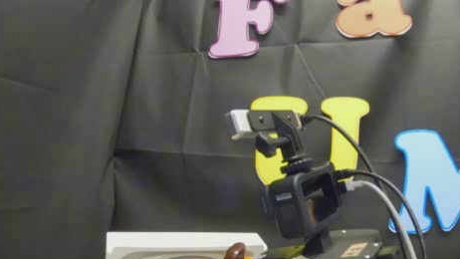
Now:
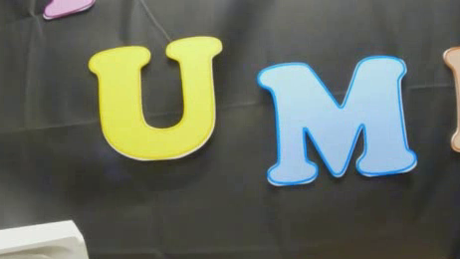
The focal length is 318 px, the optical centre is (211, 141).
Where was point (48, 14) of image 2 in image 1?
[213, 53]
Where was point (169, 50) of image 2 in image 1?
[324, 105]
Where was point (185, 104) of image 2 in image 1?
[332, 154]
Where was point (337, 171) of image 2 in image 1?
[446, 226]
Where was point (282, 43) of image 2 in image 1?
[417, 110]
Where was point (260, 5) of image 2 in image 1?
[402, 73]
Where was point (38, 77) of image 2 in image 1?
[200, 108]
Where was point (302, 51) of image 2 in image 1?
[433, 119]
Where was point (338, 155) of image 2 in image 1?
[449, 213]
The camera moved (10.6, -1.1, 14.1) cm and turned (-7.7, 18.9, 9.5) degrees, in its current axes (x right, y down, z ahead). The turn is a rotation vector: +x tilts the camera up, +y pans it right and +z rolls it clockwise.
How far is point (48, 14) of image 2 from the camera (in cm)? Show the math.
In image 1: (213, 53)
Lens distortion: too large to triangulate
Depth ≈ 85.4 cm
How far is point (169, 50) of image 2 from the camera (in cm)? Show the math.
In image 1: (324, 105)
Lens distortion: too large to triangulate
Depth ≈ 77.3 cm
